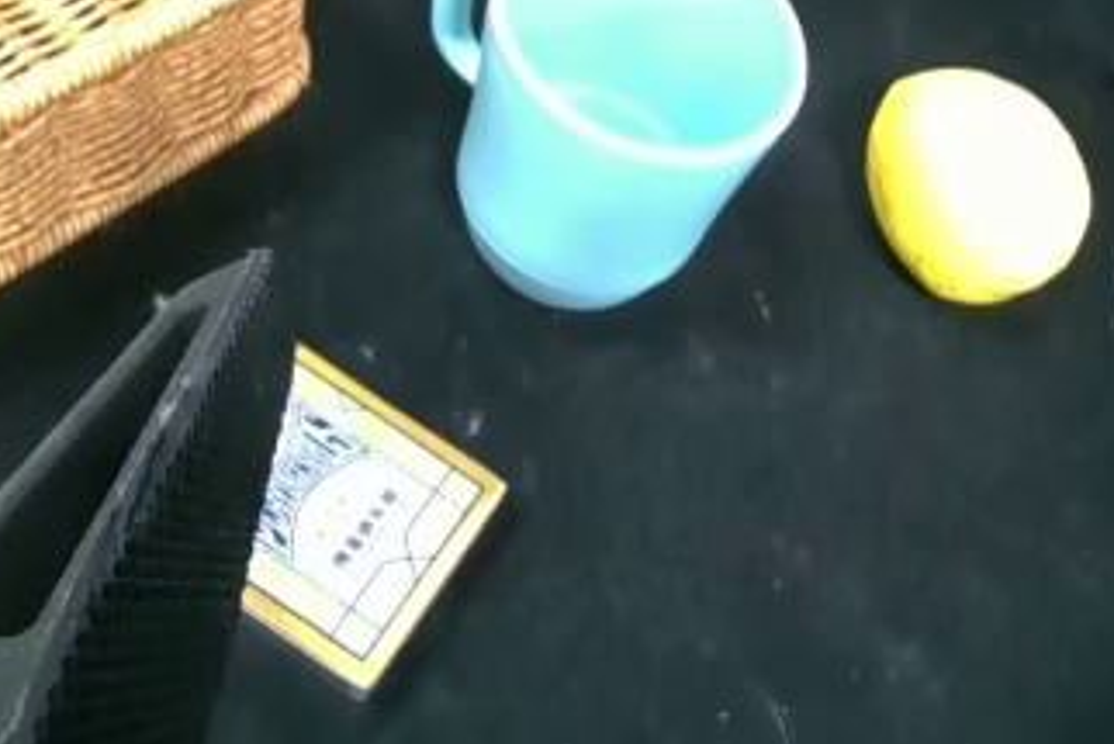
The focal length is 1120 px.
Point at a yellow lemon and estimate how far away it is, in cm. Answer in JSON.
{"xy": [984, 198], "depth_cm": 34.2}
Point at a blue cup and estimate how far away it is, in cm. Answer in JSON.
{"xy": [638, 60], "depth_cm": 32.2}
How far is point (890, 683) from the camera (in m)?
0.305
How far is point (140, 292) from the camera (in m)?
0.304
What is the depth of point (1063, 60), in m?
0.442
